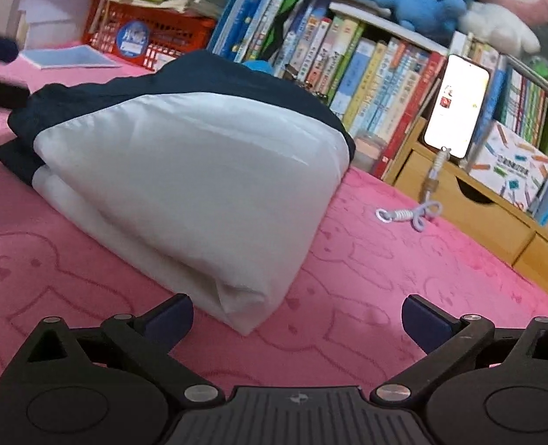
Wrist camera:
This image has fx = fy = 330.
| range to the surface at (431, 269) (cm) | 30.8 |
| depth to the surface at (534, 185) (cm) | 36.8 |
| farther of the surface at (417, 211) and the surface at (94, 137) | surface at (417, 211) |
| the surface at (228, 250) distance from the surface at (417, 211) (cm) | 32.4 |
